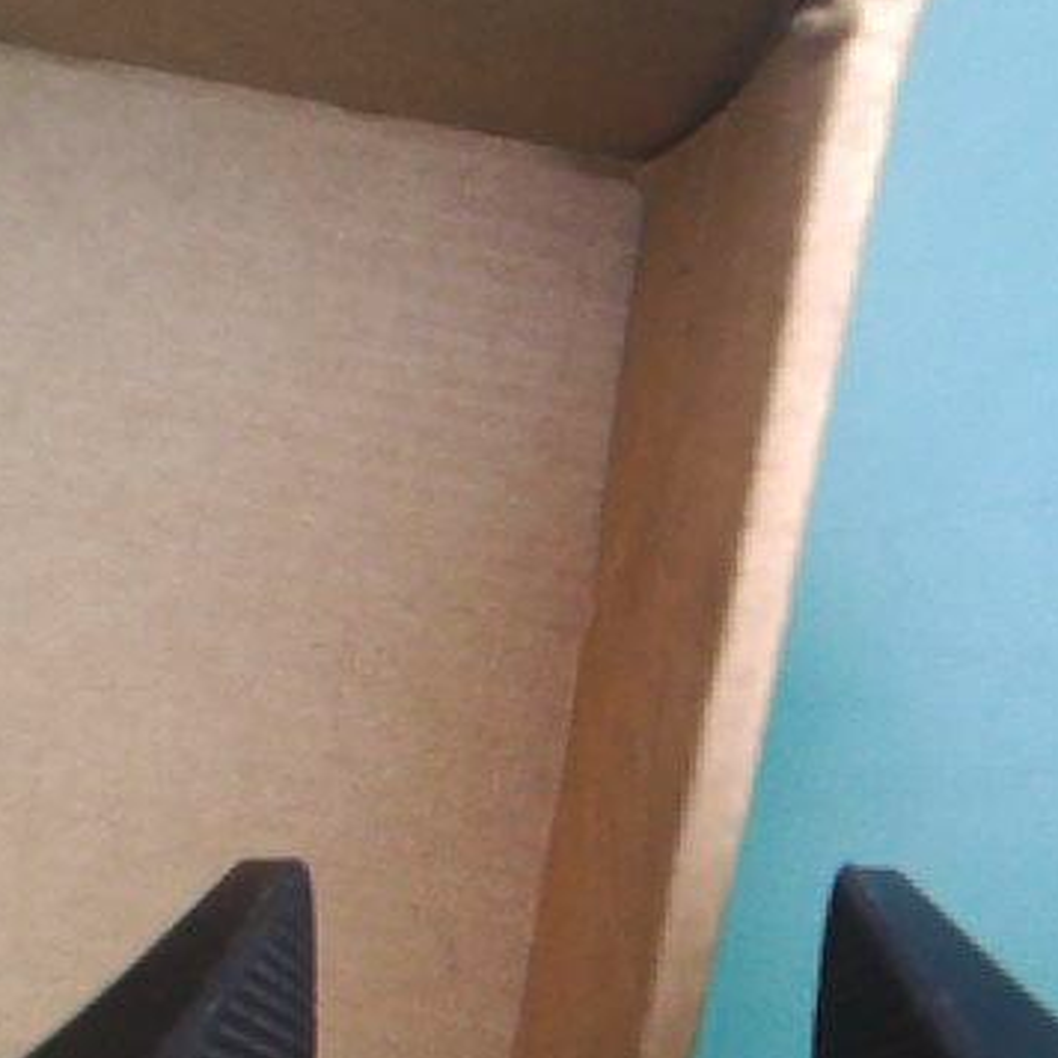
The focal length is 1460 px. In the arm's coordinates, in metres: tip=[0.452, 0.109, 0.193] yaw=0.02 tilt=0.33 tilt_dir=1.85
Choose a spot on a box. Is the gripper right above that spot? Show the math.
Box: pixel (212, 399)
Going straight down, the gripper lands at: (591, 855)
Gap right in the picture ≈ -0.046 m
Gap up in the picture ≈ 0.050 m
Picture right, in the arm's axes = (cos(yaw), sin(yaw)) = (cos(0.02), sin(0.02)) = (1.000, 0.020)
Picture up, in the arm's axes = (-sin(yaw), cos(yaw)) = (-0.020, 1.000)
Move = gap right × picture right + gap up × picture up = -0.046 × (1.000, 0.020) + 0.050 × (-0.020, 1.000) = (-0.047, 0.049) m
Target = tip + move = (0.452, 0.109) + (-0.047, 0.049) = (0.405, 0.158) m
Length of the move = √((-0.047)² + 0.049²) = 0.068 m
Lined up (within 0.02 m)? 0.068 ≥ 0.02, so no
